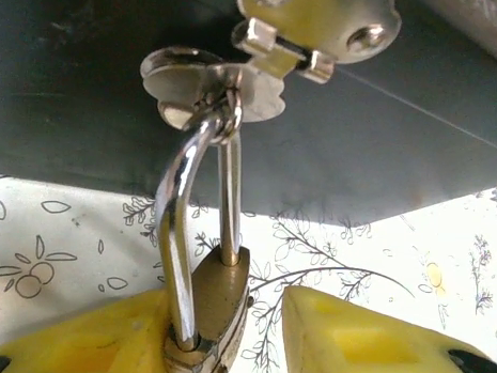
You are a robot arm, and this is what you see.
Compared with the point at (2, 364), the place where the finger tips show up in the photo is higher.
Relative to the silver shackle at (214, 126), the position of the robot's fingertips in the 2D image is lower.
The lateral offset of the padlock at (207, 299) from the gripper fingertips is 0.4 cm left.
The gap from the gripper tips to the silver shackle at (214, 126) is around 5.0 cm.
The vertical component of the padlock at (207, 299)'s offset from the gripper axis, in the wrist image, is 0.7 cm up.
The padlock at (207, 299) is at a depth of 8.6 cm.
